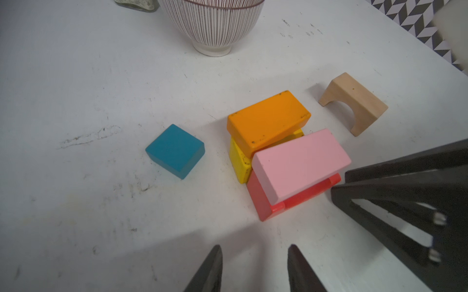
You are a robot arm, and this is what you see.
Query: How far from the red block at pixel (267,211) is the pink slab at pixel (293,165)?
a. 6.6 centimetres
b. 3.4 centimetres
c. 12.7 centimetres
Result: b
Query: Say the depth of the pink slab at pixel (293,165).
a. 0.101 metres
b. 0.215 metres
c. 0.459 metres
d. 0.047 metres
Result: a
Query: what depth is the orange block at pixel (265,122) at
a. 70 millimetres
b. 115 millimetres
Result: b
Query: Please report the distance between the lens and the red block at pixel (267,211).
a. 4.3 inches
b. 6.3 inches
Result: a
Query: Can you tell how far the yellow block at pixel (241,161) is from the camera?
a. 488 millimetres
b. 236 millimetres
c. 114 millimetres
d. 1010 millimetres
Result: c
